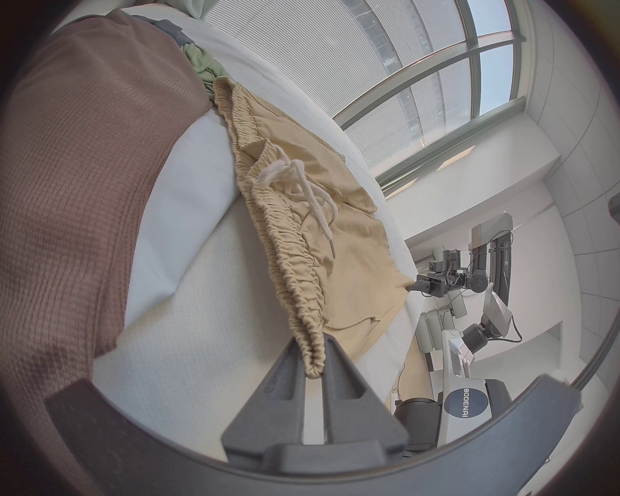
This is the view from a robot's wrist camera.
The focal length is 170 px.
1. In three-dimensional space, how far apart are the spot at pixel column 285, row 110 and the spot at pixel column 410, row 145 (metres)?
It's about 2.006 metres.
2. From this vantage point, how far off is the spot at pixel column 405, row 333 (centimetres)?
It's about 35.1 centimetres away.
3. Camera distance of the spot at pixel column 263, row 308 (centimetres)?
It's 11.4 centimetres away.
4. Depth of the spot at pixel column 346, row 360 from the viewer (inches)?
Approximately 2.5 inches.
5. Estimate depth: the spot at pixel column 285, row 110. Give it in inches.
Roughly 13.1 inches.
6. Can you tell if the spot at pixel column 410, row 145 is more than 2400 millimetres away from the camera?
No
